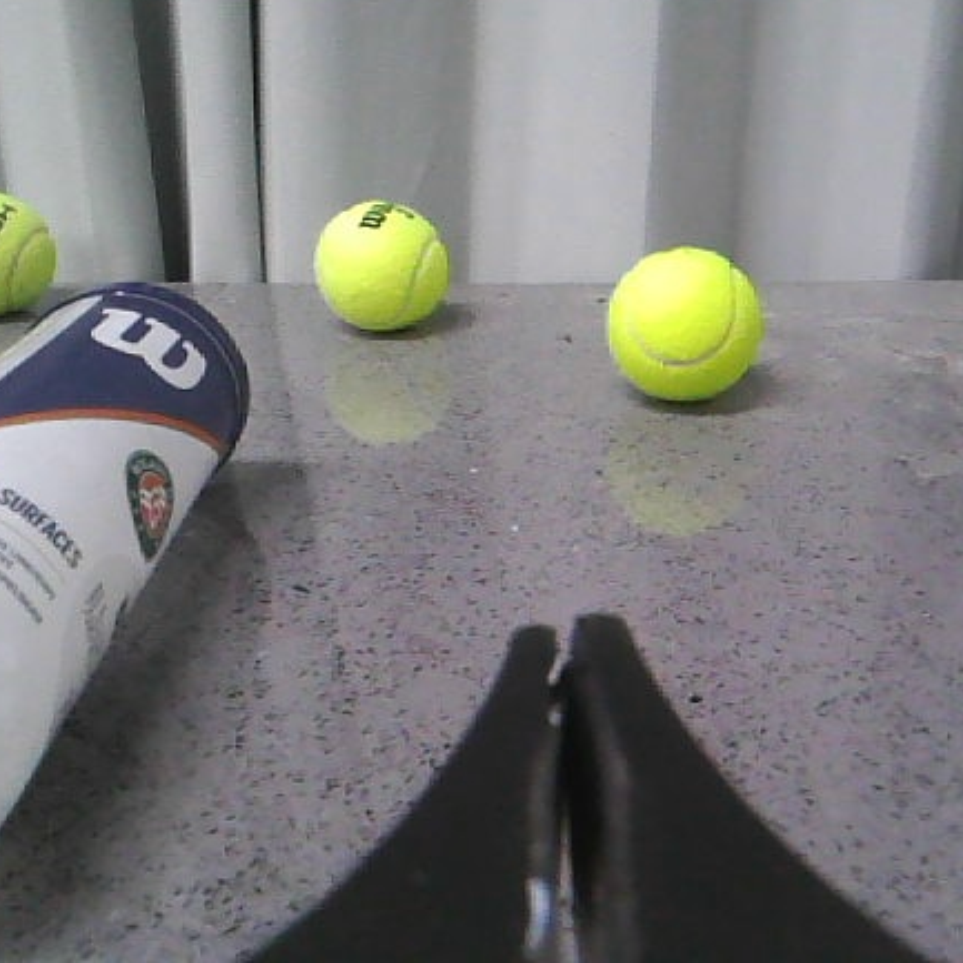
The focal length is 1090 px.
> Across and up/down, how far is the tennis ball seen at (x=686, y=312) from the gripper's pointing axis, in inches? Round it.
Right: 2 in; down: 2 in.
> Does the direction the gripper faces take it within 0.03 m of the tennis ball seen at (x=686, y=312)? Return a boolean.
False
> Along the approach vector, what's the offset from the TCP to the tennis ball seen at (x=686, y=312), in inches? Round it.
13 in.
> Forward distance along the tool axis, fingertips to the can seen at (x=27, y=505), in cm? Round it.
12 cm.
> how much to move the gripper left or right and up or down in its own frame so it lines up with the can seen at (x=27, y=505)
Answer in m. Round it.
Left: 0.12 m; down: 0.04 m.
